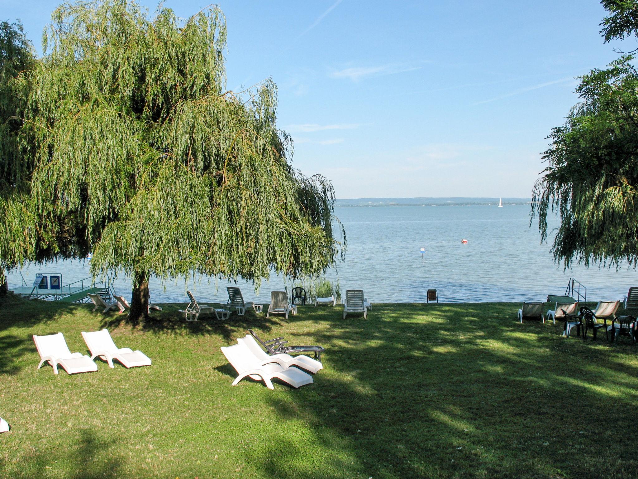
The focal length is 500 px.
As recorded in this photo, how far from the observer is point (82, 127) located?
34.7 feet

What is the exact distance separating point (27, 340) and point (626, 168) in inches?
653

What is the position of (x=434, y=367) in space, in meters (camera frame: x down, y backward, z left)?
(2.73, -10.58, -2.46)

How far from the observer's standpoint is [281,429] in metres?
7.16

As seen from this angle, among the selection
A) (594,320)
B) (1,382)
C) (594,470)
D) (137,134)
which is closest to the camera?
(594,470)

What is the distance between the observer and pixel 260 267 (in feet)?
35.0

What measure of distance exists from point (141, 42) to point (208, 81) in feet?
5.57

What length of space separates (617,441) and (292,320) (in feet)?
36.1

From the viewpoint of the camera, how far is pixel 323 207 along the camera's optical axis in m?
15.0

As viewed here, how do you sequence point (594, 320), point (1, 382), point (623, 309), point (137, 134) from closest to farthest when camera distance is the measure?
point (1, 382) < point (137, 134) < point (594, 320) < point (623, 309)

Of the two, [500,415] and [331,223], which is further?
[331,223]

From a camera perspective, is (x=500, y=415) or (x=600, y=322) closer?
(x=500, y=415)

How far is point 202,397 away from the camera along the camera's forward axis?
28.5 feet

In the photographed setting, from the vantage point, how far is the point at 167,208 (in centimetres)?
1044

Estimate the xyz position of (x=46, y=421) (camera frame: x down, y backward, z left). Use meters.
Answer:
(2.71, -7.41, 4.07)

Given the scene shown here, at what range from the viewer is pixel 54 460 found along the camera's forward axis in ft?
19.9

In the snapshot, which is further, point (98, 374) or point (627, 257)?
point (627, 257)

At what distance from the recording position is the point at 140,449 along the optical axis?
643 centimetres

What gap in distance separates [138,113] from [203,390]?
715cm

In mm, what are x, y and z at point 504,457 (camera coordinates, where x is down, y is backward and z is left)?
(2682, -6113, -2283)

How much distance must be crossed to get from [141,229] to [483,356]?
814cm

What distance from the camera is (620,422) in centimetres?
725

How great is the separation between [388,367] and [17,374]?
7543 millimetres
